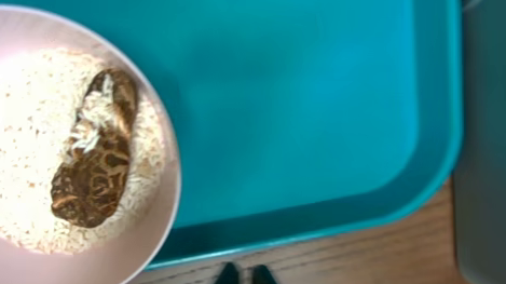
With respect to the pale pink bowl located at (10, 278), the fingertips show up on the right side of the frame.
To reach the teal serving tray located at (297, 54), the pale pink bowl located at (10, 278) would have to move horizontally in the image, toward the right.
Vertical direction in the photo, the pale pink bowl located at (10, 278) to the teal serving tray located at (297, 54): up.
